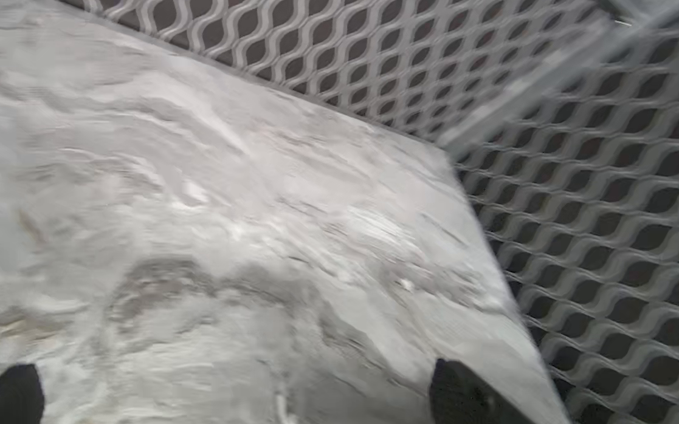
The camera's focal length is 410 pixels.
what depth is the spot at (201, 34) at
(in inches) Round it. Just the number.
23

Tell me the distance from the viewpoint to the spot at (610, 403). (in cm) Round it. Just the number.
82

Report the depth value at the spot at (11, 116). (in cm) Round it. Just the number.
34

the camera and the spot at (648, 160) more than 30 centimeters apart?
Yep.

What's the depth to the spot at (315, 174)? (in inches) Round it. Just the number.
25

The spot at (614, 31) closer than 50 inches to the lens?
Yep.

